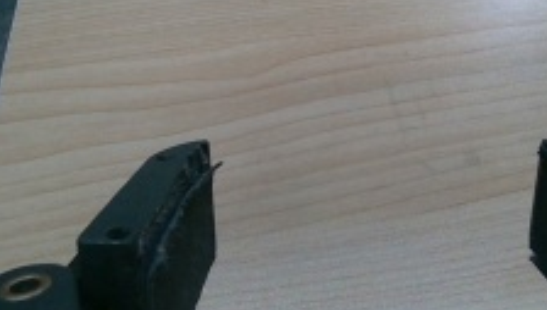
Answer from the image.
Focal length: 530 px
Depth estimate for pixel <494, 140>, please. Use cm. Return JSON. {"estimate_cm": 17.4}
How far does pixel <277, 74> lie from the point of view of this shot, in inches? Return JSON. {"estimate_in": 7.7}
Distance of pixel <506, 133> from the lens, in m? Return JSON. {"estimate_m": 0.176}
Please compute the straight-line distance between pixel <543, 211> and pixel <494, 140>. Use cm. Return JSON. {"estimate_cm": 8.3}
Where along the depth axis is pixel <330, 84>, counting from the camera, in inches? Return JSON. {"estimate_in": 7.6}
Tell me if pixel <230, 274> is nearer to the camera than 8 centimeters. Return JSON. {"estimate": false}
